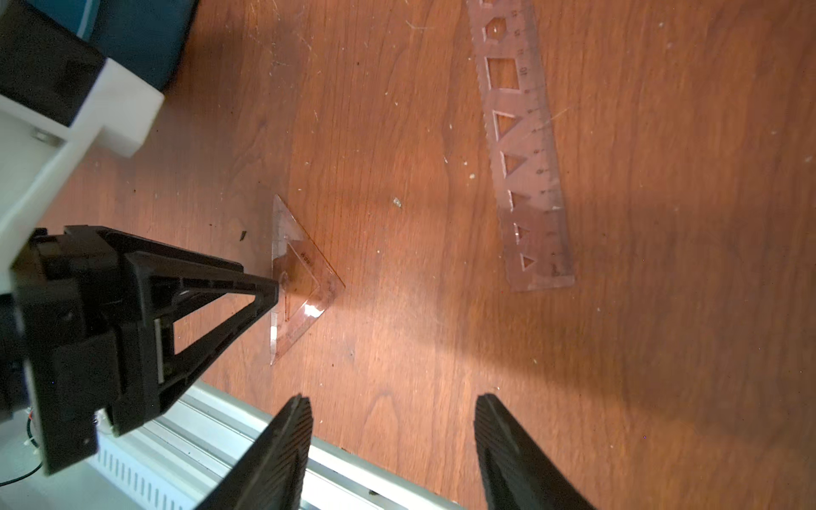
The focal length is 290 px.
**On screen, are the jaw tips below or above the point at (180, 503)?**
Above

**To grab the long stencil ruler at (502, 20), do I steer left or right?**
Right

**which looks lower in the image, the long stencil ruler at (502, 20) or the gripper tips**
The gripper tips

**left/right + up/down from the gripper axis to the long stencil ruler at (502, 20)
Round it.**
Right by 5 centimeters; up by 12 centimeters

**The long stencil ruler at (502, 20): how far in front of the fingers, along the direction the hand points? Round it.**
13 centimeters

